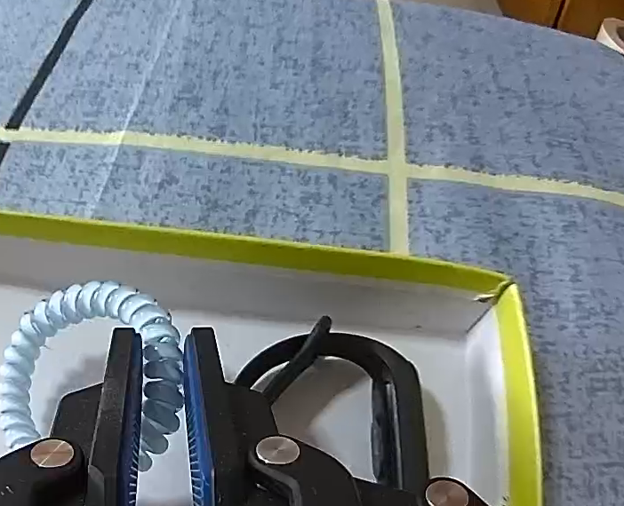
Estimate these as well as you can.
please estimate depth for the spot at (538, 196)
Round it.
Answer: 20 centimetres from the camera.
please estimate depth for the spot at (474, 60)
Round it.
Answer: 24 centimetres from the camera.
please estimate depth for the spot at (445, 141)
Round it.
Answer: 21 centimetres from the camera.
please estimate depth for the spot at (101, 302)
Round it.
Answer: 13 centimetres from the camera.
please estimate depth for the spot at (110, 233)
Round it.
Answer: 14 centimetres from the camera.
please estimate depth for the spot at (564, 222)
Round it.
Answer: 20 centimetres from the camera.
